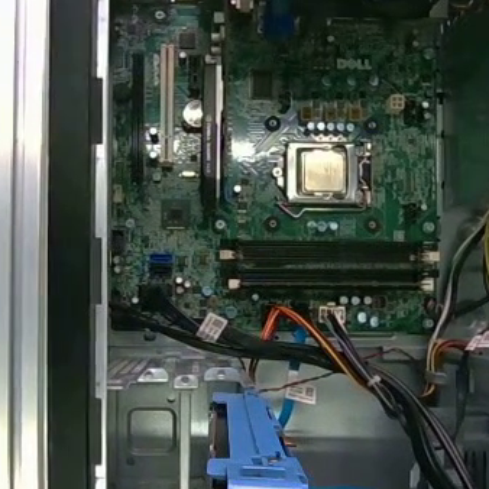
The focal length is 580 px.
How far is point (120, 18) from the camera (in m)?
0.424
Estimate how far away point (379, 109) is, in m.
0.432
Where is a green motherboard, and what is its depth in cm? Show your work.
Pixel: (316, 219)
Opposite edges: (269, 305), (278, 37)
Size in the image = sqrt((278 - 269)**2 + (305 - 37)**2) = 268 px
Physical size ~ 20.2 cm
Depth = focal length * physical size / size in the image = 580 * 20.2 / 268 = 43.7 cm
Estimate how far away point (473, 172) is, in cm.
39.6
